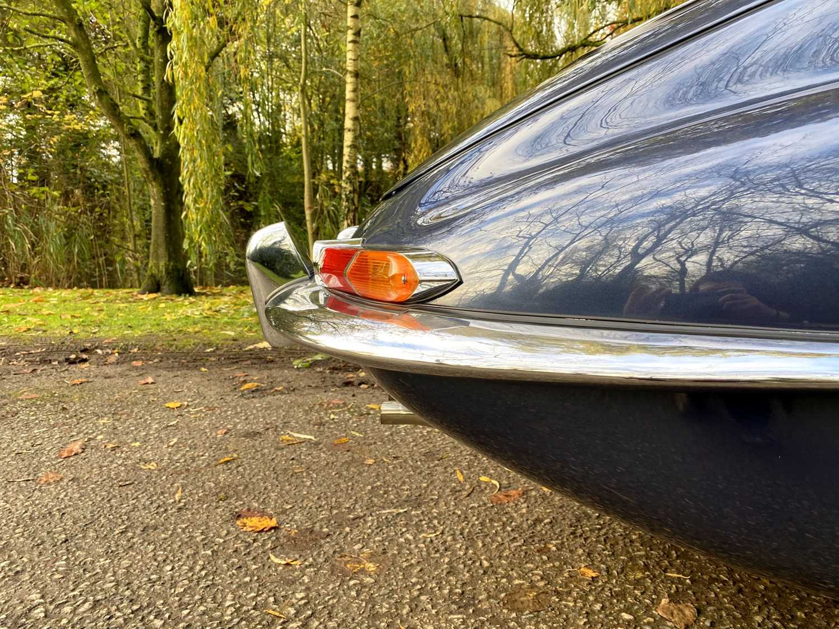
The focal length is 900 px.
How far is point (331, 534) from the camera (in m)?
1.576
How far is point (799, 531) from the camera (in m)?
1.008
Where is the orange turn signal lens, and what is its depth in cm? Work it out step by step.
Pixel: (382, 276)
Edges: (347, 268), (419, 283)
Apparent size = sqrt((419 - 347)^2 + (283 - 268)^2) = 74 px
Physical size ≈ 9.8 cm
Distance from the camera = focal length * physical size / apparent size = 900 * 9.8 / 74 = 119.2 cm
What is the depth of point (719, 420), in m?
0.985
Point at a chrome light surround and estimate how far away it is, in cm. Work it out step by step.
Pixel: (418, 256)
Edges: (312, 246), (460, 280)
Apparent size = sqrt((460 - 312)^2 + (280 - 246)^2) = 152 px
Physical size ≈ 19.4 cm
Distance from the camera = focal length * physical size / apparent size = 900 * 19.4 / 152 = 114.9 cm
